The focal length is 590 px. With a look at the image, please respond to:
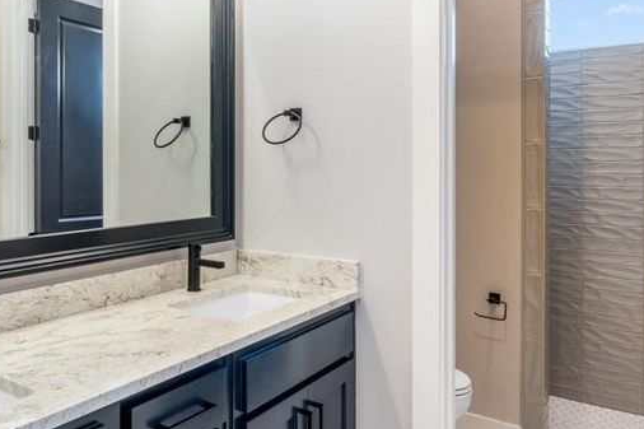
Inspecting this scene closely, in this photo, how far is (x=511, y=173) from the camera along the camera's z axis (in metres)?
2.68

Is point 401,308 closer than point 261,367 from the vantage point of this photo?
No

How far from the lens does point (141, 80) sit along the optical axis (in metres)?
1.87

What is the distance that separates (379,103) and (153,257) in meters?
0.90

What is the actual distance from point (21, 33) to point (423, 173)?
123 centimetres

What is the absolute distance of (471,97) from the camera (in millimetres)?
2747

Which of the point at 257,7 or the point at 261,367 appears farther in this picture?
the point at 257,7

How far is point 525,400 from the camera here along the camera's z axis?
2.75m

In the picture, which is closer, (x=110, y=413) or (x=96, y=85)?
(x=110, y=413)

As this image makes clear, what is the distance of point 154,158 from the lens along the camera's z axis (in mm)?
1935

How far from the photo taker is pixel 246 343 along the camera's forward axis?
1.47 m

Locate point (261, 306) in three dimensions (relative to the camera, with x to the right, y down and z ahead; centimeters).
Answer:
(-21, 31, 205)

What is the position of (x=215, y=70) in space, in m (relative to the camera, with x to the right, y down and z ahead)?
(-0.39, -0.53, 2.09)

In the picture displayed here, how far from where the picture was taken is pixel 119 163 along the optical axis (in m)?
1.79

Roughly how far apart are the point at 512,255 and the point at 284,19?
143 centimetres

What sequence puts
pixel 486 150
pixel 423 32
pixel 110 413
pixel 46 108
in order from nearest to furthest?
pixel 110 413 < pixel 46 108 < pixel 423 32 < pixel 486 150

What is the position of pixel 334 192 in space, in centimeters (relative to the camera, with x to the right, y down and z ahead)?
(3, -8, 203)

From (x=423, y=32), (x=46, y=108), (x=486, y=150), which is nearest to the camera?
(x=46, y=108)

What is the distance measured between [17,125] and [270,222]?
3.23 ft

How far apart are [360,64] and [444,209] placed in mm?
541

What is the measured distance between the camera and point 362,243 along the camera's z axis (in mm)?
1996

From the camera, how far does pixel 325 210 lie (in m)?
2.05

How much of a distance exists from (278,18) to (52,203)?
1.05 metres
